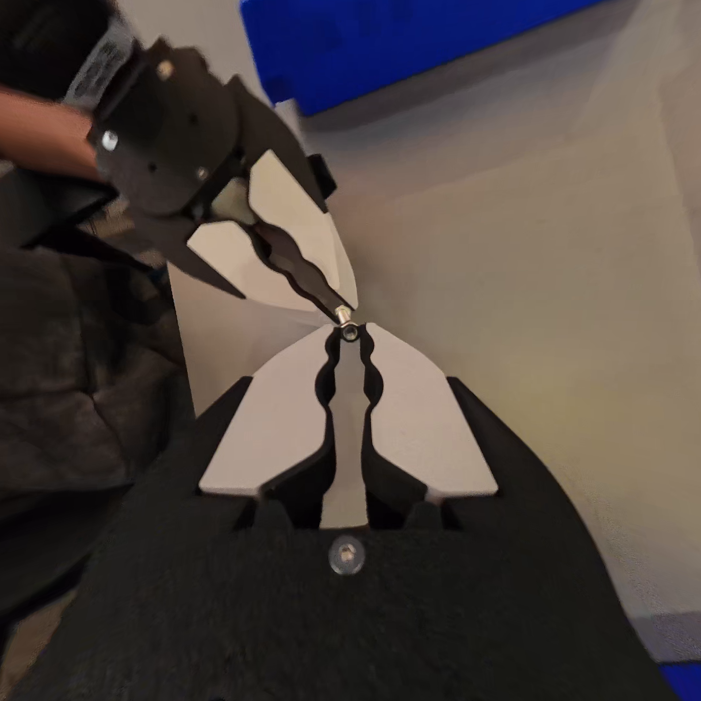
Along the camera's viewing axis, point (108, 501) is 0.28 m out.
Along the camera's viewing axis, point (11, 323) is 0.25 m out.
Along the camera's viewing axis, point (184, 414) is 0.33 m out.
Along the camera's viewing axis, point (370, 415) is 0.08 m out.
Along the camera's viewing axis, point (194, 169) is 0.14 m out.
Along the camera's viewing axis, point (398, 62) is 0.23 m out.
